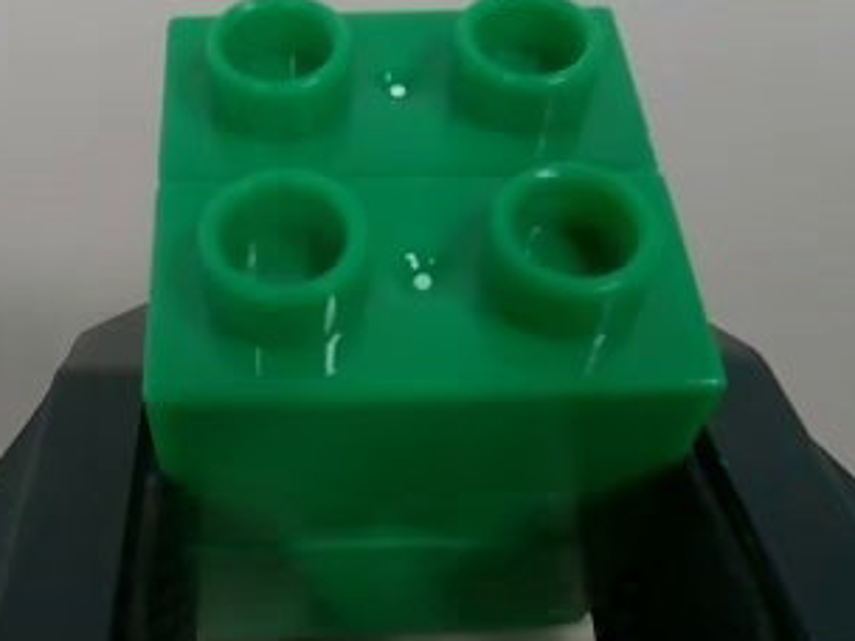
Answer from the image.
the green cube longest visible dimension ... 0.05 m
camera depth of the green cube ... 0.07 m
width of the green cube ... 0.03 m
